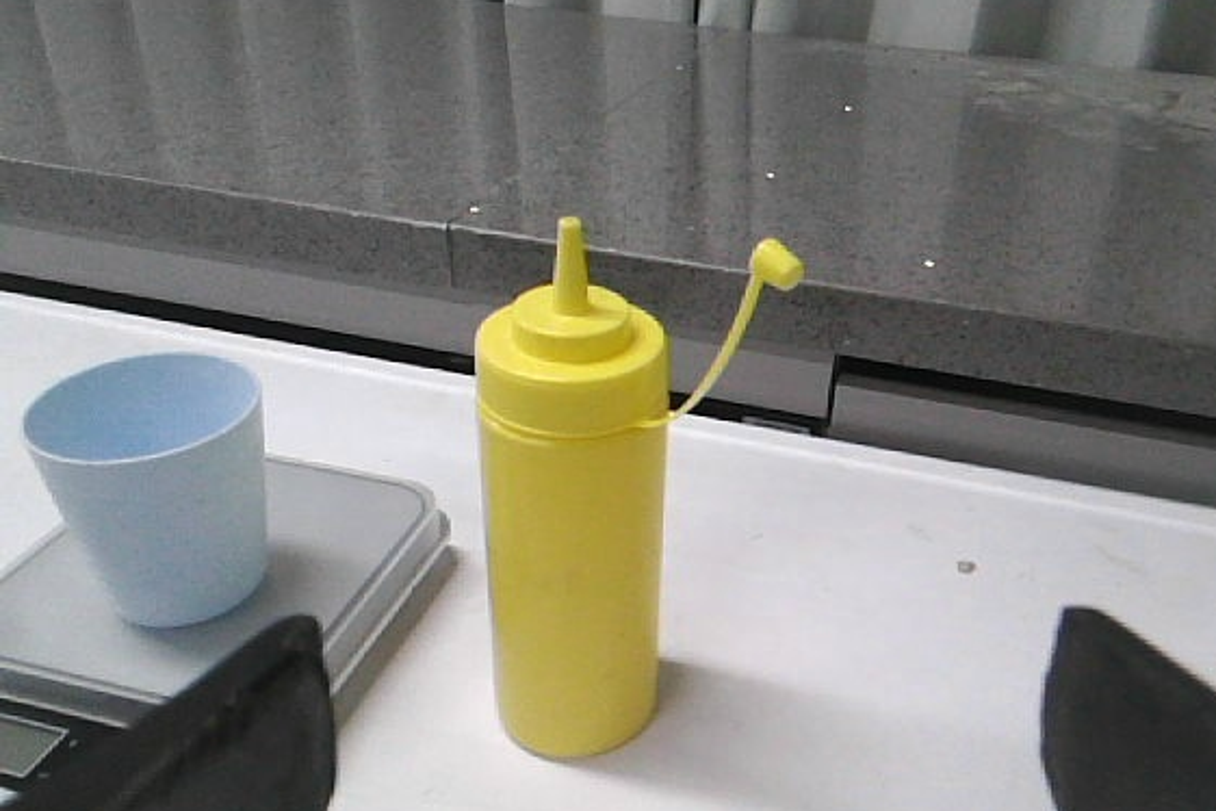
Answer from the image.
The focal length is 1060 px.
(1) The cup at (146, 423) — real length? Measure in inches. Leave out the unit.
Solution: 3.9
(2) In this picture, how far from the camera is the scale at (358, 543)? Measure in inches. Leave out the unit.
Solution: 17.5
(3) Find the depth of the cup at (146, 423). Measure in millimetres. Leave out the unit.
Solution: 402
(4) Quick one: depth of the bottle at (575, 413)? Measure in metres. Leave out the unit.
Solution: 0.319
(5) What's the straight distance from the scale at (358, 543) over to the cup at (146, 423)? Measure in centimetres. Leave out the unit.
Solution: 9.3
